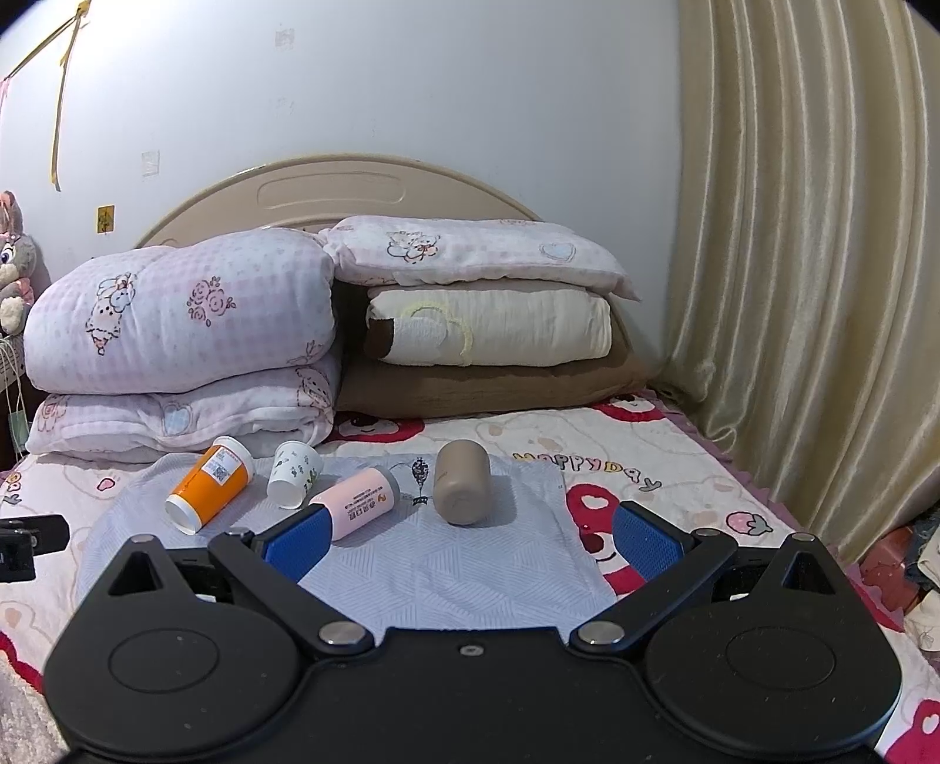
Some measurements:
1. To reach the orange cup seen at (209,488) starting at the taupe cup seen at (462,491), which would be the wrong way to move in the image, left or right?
right
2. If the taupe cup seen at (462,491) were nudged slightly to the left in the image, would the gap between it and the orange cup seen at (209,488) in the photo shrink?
yes
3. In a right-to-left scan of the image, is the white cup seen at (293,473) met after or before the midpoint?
after
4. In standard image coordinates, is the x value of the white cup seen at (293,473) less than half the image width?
yes
